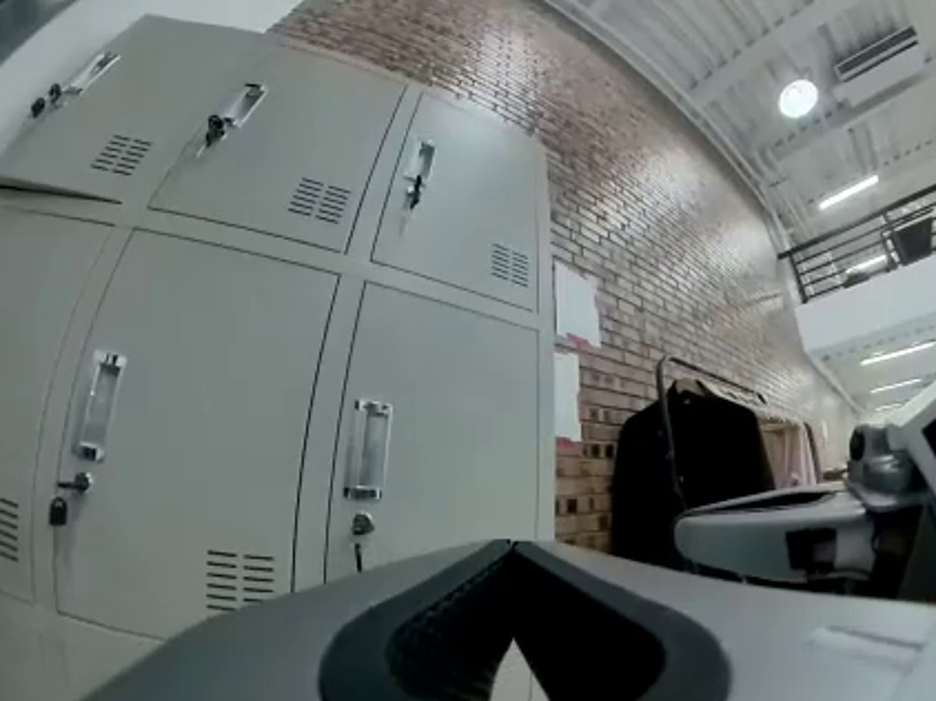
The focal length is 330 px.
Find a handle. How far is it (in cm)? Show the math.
Pixel: (375, 415)
Edge pixels: (363, 500), (374, 401)
Apparent span = √((374 − 363)² + (500 − 401)²) = 100 px
True span ≈ 10.8 cm
Depth = focal length × true span / apparent span = 330 × 10.8 / 100 = 35.6 cm
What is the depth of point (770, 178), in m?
4.168
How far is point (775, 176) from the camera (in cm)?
412.4
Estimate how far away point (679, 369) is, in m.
1.098
